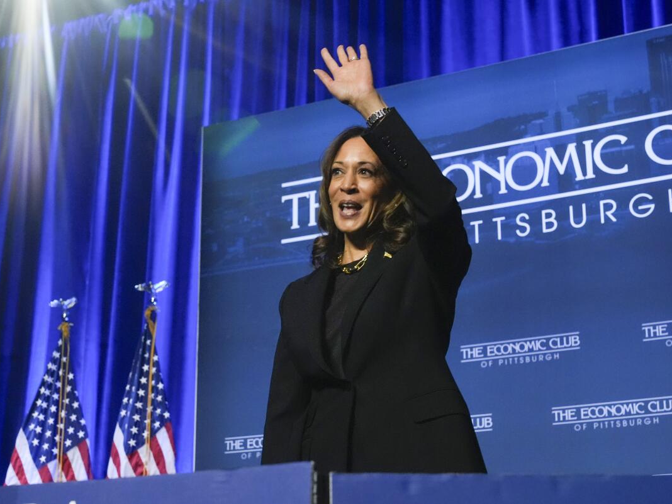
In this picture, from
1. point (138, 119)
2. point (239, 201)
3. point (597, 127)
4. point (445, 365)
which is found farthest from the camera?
point (138, 119)

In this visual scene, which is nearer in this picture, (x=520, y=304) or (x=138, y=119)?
(x=520, y=304)

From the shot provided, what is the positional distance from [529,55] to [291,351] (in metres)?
2.77

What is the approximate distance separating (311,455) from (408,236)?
42 centimetres

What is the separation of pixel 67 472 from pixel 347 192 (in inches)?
140

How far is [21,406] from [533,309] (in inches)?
122

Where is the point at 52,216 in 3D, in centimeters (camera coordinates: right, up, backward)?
(-156, 19, -570)

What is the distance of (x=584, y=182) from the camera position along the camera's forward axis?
3.60 meters

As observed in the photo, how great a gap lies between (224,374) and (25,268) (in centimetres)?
197

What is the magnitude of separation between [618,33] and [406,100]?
3.13ft

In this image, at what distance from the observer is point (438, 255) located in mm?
1600

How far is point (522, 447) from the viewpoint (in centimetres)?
353

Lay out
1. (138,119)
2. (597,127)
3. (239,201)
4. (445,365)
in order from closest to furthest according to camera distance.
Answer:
(445,365), (597,127), (239,201), (138,119)

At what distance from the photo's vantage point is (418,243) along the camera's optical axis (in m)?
1.62

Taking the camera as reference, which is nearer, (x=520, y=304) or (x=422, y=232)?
(x=422, y=232)

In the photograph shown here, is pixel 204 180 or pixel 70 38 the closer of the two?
pixel 204 180

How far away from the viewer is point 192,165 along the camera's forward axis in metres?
5.29

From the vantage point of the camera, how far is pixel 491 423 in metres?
3.61

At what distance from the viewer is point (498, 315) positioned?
3.69 metres

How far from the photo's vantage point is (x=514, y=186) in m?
3.75

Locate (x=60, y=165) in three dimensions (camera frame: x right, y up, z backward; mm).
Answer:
(-1529, 482, -5745)

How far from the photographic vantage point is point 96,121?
18.8 ft

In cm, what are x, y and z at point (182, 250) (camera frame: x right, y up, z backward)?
(-77, 1, -520)
